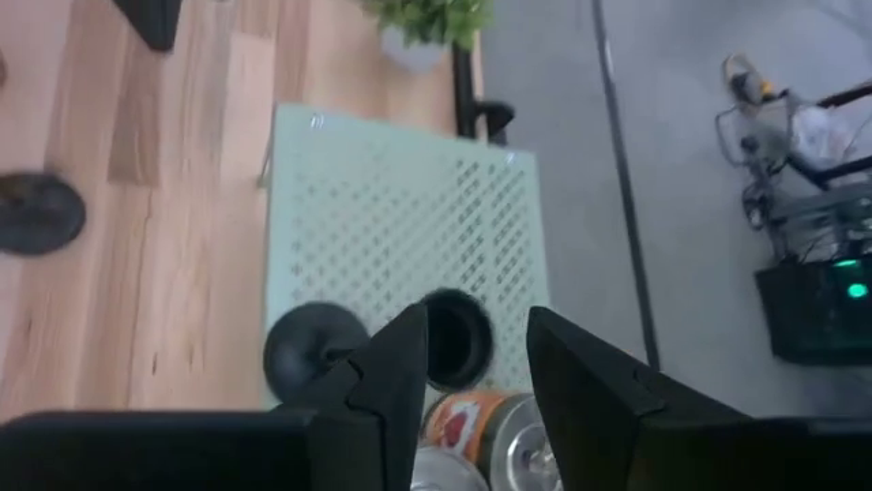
Prompt: How far do the arm's fingertips sit from the black holder at [316, 347]?
Response: About 0.180m straight-line.

